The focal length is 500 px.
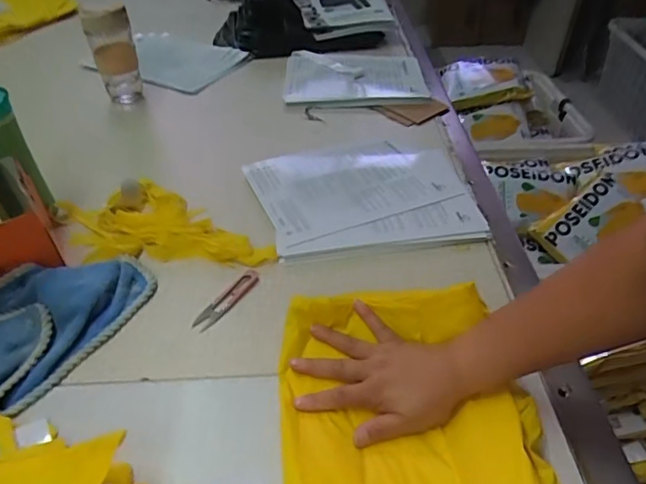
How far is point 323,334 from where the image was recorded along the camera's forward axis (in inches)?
21.00

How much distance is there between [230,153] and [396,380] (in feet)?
2.309

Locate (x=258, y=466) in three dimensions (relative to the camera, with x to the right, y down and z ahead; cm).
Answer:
(-5.9, 20.7, 46.3)

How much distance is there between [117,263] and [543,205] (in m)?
1.408

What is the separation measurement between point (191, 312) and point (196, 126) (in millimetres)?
514

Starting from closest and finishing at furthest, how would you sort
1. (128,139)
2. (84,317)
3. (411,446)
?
(411,446), (84,317), (128,139)

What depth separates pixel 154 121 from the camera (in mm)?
992

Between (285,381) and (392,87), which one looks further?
(392,87)

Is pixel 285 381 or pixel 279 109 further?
pixel 279 109

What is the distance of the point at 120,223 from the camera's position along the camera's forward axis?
2.283 ft

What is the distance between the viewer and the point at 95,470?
398mm

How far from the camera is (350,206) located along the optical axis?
732mm

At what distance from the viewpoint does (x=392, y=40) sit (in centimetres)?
136.1

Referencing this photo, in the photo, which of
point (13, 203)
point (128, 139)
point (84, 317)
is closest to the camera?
point (84, 317)

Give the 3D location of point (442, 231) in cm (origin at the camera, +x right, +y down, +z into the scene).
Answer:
(16.8, -1.5, 69.9)

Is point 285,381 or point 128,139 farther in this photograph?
point 128,139

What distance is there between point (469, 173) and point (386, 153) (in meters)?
0.155

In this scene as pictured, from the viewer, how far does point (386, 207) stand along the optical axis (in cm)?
73.5

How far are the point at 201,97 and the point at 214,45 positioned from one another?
0.279m

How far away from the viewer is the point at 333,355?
0.522 metres

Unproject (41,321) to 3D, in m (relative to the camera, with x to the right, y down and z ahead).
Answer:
(-0.319, 0.091, 0.573)

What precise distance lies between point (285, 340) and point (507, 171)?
4.684 feet

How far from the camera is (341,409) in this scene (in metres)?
0.481
